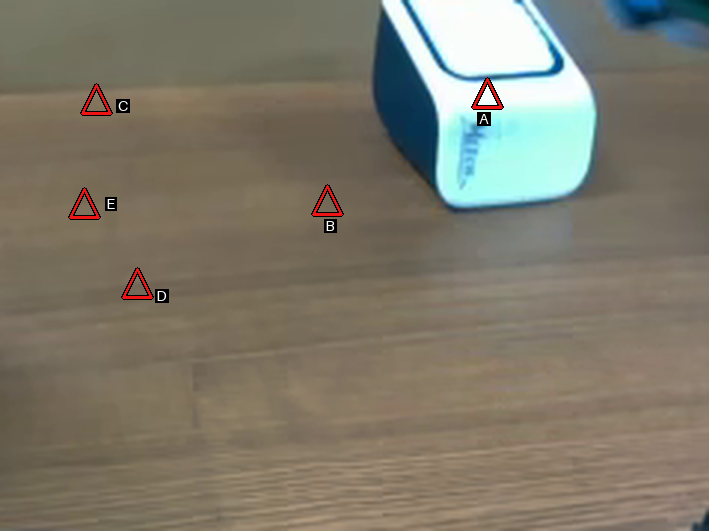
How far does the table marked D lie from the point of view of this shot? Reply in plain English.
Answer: Estimated at 429 mm.
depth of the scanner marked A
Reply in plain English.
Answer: 493 mm.
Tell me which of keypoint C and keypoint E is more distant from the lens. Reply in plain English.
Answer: It would be keypoint C.
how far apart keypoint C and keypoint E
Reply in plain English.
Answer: Best guess: 128 mm.
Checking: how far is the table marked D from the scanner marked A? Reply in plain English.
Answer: approx 199 mm
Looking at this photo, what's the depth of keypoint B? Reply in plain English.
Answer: I'd estimate 509 mm.
